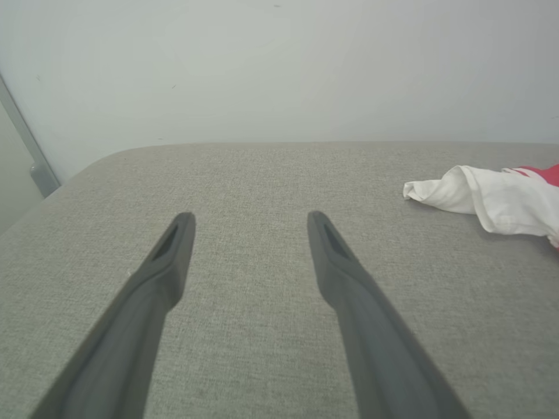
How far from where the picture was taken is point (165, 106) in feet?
1.839

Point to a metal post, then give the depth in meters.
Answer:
(7, 105), 0.575 meters

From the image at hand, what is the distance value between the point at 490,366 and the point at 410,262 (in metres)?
0.074

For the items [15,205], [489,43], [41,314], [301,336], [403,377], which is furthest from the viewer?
[15,205]

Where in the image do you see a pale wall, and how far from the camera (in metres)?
(298, 57), 0.481 metres

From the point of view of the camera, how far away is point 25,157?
2.074 ft

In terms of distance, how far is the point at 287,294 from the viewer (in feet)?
0.643

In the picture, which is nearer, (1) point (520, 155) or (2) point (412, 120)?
(1) point (520, 155)

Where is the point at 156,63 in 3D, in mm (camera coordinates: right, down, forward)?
(-231, -275, 510)

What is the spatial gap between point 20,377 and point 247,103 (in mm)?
496

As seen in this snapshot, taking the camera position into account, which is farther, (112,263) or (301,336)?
(112,263)

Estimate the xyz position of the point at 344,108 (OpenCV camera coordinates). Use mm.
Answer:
(117, -185, 526)

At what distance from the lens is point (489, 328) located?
0.172 metres

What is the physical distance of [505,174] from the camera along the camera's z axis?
8.57 inches

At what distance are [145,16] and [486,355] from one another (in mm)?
617

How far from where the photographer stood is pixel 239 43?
47.6 centimetres

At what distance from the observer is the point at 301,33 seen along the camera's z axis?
0.458 metres

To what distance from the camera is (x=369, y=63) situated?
0.475 meters

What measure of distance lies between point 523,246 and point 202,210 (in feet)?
0.865

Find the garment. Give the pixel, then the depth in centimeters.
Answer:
(531, 203), 20.8 centimeters
